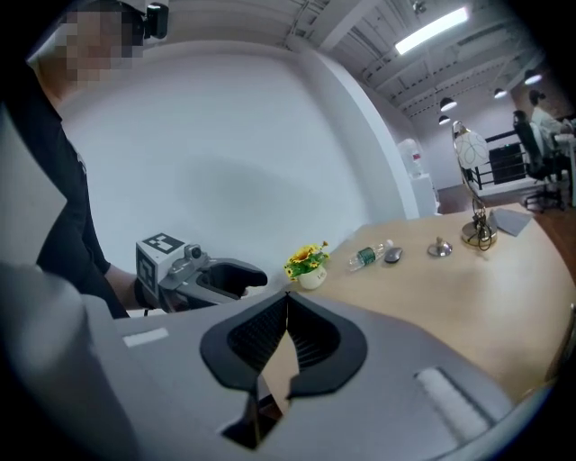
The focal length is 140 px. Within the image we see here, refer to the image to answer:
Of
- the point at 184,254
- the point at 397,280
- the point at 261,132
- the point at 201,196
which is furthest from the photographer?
the point at 261,132

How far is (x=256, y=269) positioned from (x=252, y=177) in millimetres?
551

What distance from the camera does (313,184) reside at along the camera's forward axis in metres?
0.82

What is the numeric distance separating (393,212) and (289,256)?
0.97 m

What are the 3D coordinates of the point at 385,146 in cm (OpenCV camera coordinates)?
(82.3, -68.6, 91.4)

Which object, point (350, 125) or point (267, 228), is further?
point (350, 125)

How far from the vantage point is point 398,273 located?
383 mm

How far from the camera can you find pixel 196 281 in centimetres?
15.8

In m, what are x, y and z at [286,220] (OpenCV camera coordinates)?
(-0.012, -0.035, 0.706)

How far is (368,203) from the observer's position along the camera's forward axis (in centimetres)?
107.5

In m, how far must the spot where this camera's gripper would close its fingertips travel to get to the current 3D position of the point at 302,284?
0.50

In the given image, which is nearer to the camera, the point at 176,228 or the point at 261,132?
the point at 176,228

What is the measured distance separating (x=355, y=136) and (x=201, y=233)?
1298mm

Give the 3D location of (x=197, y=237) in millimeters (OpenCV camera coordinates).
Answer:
(-387, 44, 511)

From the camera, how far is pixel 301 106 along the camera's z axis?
34.10 inches

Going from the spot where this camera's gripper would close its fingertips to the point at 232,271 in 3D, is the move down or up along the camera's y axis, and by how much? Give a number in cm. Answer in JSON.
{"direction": "down", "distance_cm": 2.3}

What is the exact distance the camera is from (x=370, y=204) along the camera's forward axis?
3.567 ft

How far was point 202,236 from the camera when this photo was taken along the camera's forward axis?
52.1cm

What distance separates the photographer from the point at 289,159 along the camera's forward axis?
2.476 feet

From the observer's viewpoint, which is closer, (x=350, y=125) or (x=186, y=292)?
(x=186, y=292)

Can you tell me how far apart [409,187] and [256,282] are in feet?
5.26

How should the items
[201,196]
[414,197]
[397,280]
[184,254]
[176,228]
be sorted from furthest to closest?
[414,197], [201,196], [176,228], [397,280], [184,254]

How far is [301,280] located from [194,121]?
964 millimetres

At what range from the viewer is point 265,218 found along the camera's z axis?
0.66 metres

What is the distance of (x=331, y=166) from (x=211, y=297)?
3.339ft

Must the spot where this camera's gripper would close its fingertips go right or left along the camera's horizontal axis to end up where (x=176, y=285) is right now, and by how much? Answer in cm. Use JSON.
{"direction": "left", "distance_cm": 13.7}

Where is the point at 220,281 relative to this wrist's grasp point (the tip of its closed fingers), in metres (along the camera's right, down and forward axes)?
(-0.114, 0.043, 0.108)
